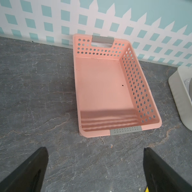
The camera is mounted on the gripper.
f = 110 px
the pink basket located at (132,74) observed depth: 38 cm
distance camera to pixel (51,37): 42 cm
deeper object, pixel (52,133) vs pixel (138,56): Pixel (138,56)
